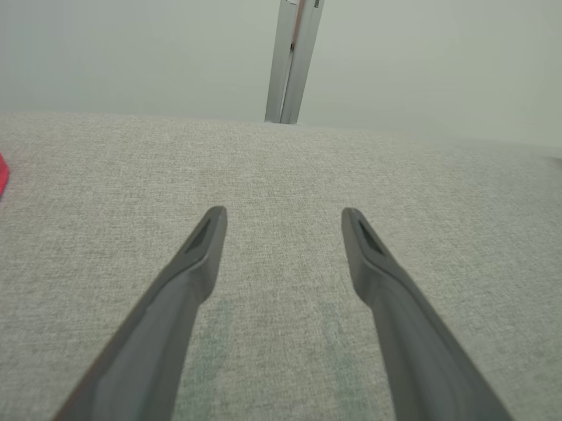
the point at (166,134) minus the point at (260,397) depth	5.6 inches
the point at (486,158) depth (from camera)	13.0 inches
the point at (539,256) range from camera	7.7 inches
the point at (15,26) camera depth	16.8 inches
